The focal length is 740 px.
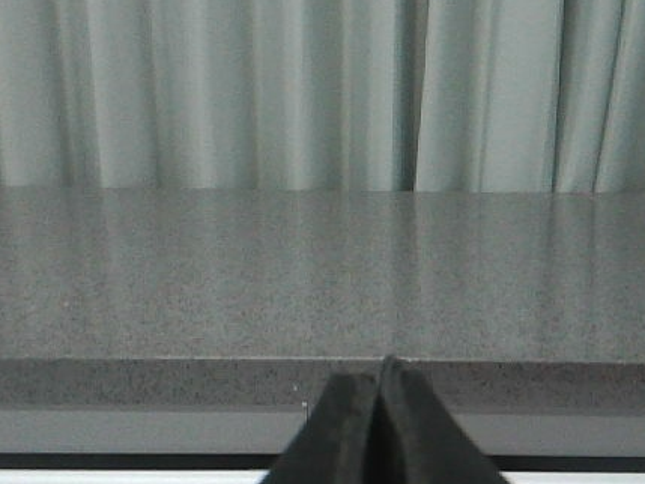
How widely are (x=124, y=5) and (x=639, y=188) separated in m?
0.859

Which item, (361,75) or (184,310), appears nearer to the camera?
(184,310)

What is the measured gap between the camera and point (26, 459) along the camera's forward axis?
61.6 cm

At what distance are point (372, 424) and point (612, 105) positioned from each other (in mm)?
1123

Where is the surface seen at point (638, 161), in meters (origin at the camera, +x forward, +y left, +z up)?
(1.160, -0.508, 0.130)

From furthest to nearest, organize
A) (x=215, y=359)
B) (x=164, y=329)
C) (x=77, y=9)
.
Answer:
1. (x=77, y=9)
2. (x=164, y=329)
3. (x=215, y=359)

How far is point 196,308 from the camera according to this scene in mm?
665

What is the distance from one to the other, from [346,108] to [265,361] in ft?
2.257

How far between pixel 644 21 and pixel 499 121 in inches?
9.86

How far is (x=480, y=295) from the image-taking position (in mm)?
685

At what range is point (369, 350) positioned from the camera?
1.871ft

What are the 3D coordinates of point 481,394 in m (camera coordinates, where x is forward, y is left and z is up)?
(0.555, -0.122, -0.117)

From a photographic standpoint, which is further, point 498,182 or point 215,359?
point 498,182

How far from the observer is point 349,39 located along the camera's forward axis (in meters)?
1.137

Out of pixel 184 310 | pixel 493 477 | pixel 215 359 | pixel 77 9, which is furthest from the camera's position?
pixel 77 9

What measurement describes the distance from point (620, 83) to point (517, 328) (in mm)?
654

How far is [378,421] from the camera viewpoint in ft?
0.372

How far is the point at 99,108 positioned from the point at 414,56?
490 mm

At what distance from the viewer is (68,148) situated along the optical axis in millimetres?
1231

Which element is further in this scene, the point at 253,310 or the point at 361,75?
the point at 361,75

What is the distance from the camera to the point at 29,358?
573 mm

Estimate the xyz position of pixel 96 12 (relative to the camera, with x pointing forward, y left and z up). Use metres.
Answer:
(1.128, 0.331, 0.339)

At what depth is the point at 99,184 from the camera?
4.038 feet
